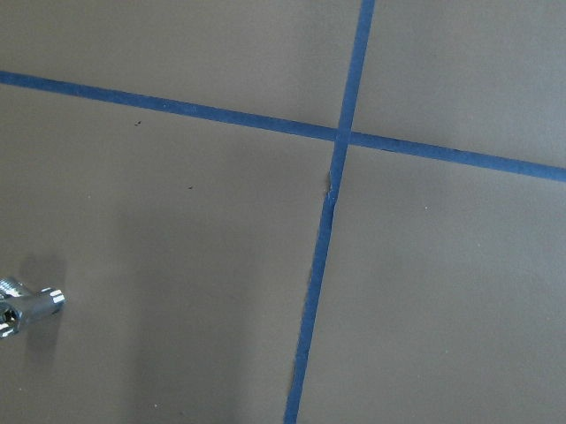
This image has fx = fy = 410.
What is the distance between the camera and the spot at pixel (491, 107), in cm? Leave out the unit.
31.2
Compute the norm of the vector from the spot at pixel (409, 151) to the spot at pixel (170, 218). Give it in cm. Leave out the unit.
19.2
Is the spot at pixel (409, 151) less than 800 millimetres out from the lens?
yep
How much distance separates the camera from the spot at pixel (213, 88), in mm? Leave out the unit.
318
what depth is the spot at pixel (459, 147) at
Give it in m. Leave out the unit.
0.313
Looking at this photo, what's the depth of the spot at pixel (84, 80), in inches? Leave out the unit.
12.6
